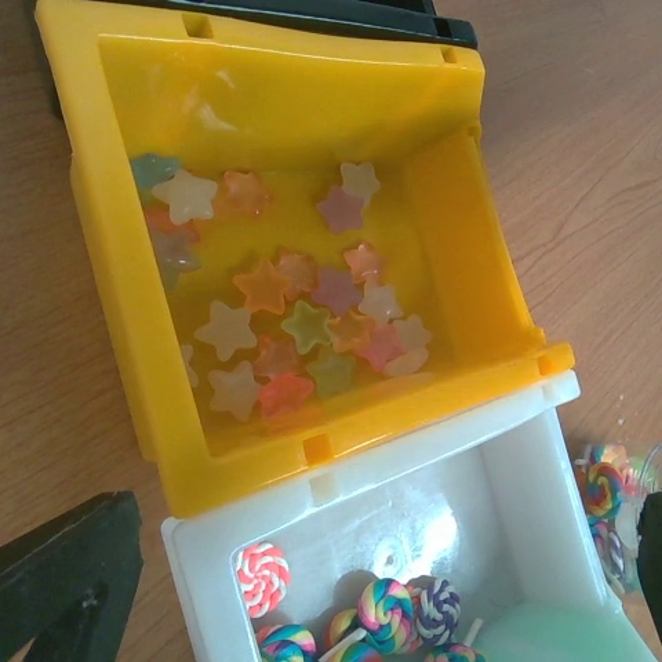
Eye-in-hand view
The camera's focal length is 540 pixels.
Operator: Should the gripper move to the right or to the left in order to line up with the white bin at (466, 499)?
Robot: right
Operator: To reach the yellow bin at (224, 95), which is stationary, would the white bin at (466, 499) move closer to the camera or farther from the camera?
Robot: closer
Operator: If the robot's other arm moved the yellow bin at (224, 95) into line with this gripper, toward which side of the image would it move it?
Robot: right
Operator: Which vertical direction in the image should the gripper move in to line up with the yellow bin at (224, 95)?
Robot: up
Operator: If someone slid the white bin at (466, 499) over to the yellow bin at (224, 95), would it travel up or down in the frame?
Robot: up
